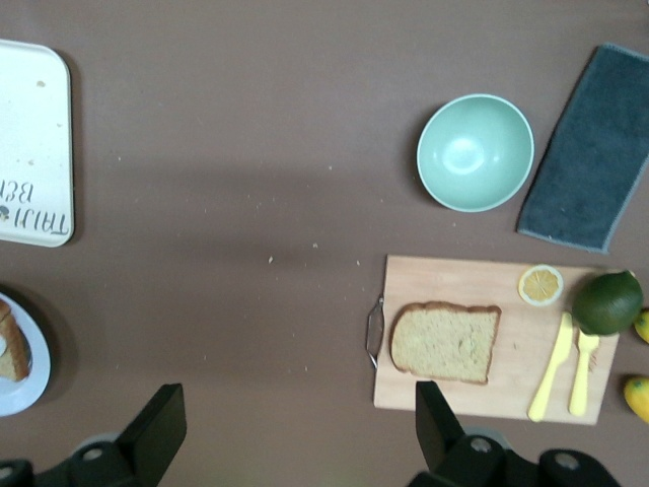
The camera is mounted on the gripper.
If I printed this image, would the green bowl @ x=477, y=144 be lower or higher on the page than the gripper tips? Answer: higher
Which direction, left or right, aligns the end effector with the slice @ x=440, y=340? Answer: right
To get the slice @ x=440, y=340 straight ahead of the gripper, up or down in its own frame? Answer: down
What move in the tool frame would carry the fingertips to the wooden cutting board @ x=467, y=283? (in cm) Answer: 20.7 cm to the right; 3.6 cm down; 36.6 cm forward
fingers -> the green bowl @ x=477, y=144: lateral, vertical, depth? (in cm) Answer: 20.1 cm to the right; 14.6 cm up; 34.0 cm forward
